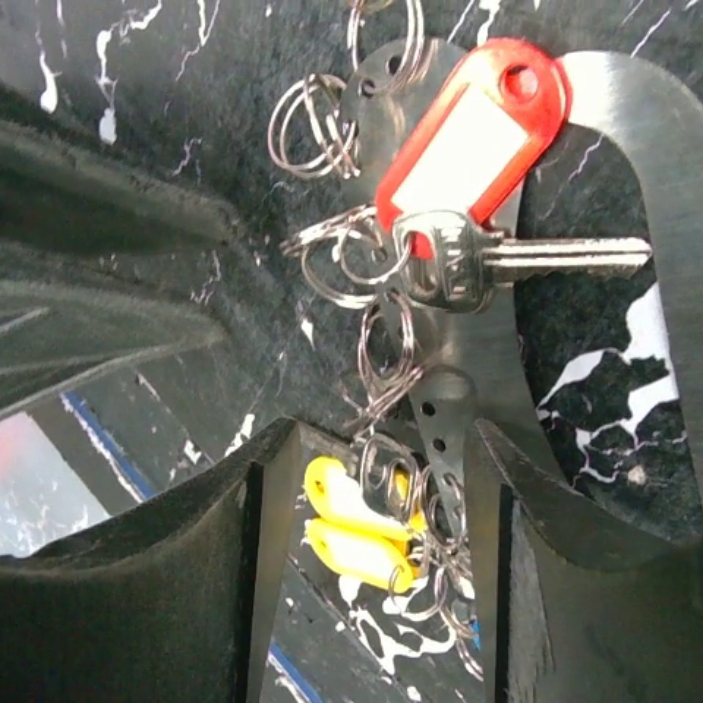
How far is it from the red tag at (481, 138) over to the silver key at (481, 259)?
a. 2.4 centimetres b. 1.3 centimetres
a
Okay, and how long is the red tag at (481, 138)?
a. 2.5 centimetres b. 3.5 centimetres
b
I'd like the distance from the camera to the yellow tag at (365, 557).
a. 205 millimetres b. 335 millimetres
a
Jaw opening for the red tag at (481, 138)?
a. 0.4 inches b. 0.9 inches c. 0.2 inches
b
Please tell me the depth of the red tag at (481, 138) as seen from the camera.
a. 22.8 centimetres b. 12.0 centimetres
b
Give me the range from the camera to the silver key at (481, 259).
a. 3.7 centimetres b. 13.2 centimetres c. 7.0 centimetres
b
